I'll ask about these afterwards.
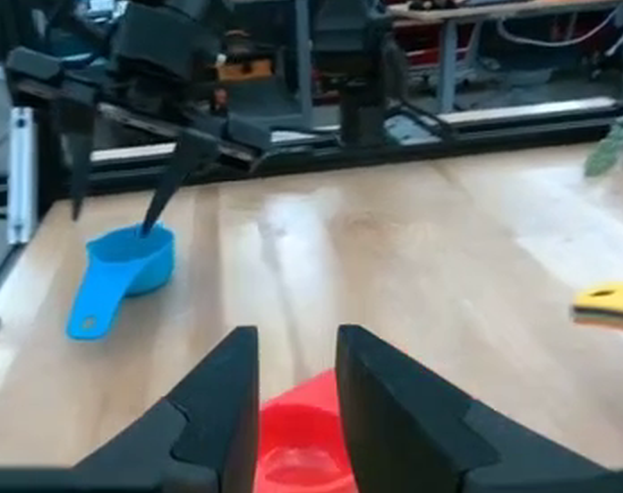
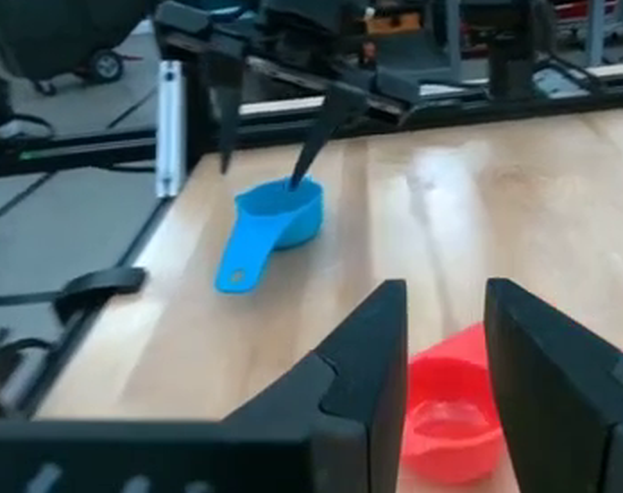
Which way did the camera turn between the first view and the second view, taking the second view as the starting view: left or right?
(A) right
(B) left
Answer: (A)
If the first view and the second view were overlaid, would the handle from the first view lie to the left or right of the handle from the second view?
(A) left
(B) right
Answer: (A)
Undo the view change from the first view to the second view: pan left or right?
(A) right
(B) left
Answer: (A)
